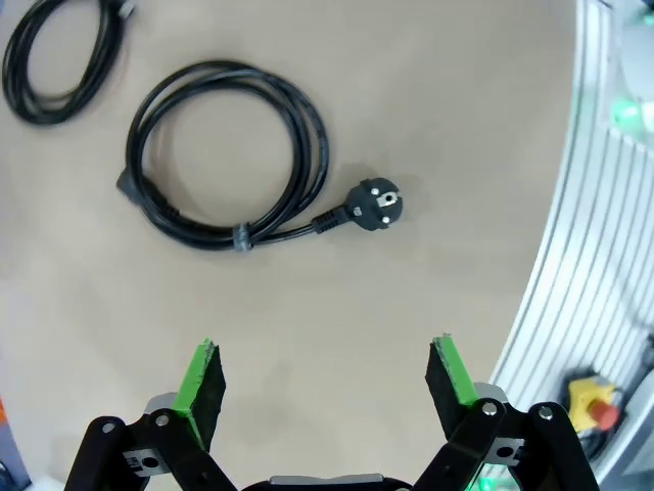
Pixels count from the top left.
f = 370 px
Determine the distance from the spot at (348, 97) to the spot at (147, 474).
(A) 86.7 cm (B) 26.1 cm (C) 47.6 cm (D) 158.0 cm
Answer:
B
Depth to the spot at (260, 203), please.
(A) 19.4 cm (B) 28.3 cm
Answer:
B
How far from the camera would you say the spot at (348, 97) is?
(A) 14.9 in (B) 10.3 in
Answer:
B
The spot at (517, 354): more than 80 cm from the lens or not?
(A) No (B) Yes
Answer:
A
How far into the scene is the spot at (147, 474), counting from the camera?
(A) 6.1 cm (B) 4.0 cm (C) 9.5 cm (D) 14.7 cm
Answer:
C
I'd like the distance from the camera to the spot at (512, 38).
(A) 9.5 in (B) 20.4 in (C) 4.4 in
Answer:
A
